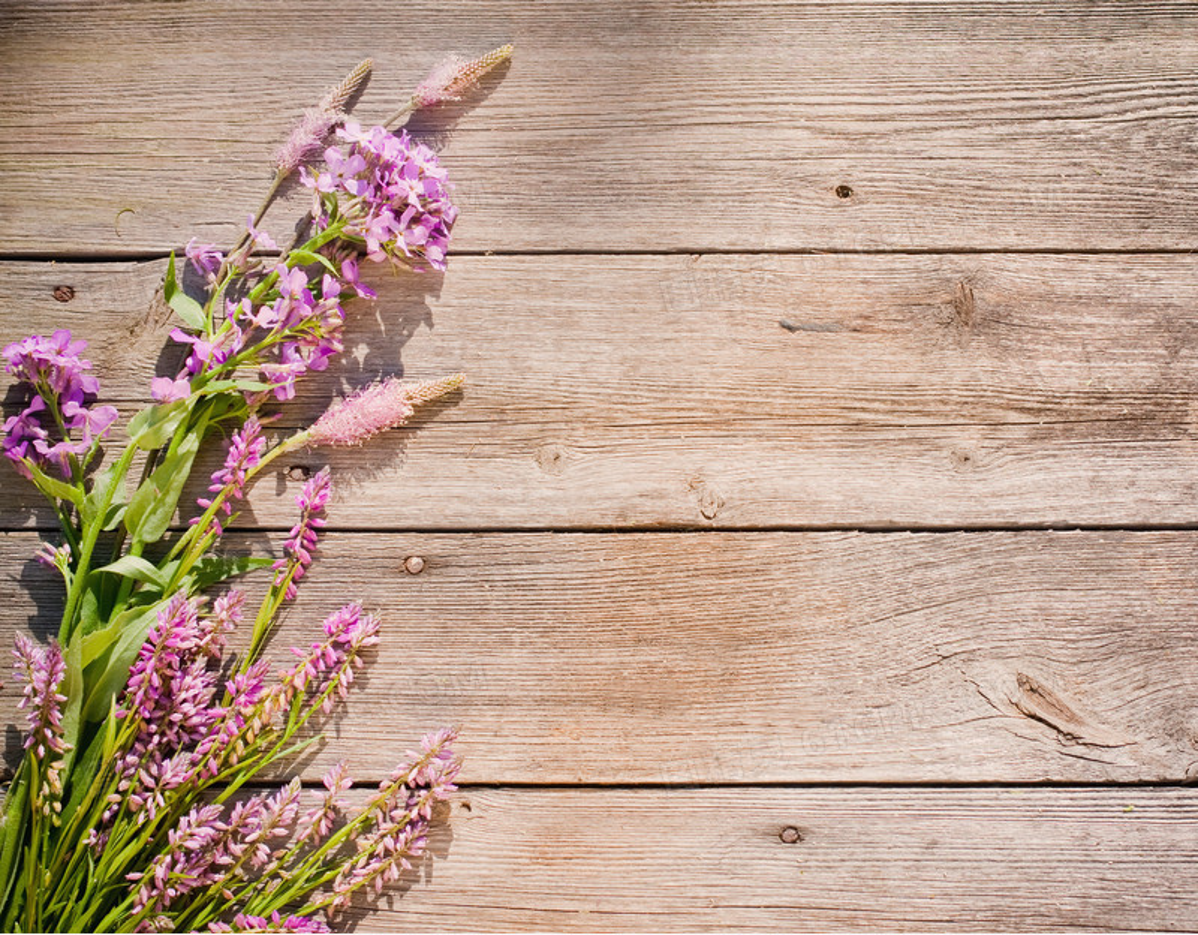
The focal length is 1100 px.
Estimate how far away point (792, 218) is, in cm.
45.0
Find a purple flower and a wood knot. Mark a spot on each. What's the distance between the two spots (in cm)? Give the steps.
Purple flower: at (169, 701), depth ≈ 40.1 cm
Wood knot: at (1062, 715), depth ≈ 42.6 cm
Offset in the image plane ≈ 33.6 cm
Depth offset = 42.6 - 40.1 = 2.5 cm
Distance = √(offset in the image plane² + depth offset²) = √(33.6² + 2.5²) = 33.7 cm
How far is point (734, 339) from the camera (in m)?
0.442
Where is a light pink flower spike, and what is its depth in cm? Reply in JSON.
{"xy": [376, 409], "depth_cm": 41.5}
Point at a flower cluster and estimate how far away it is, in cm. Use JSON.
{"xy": [44, 713], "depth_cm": 38.0}
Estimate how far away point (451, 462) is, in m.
0.437
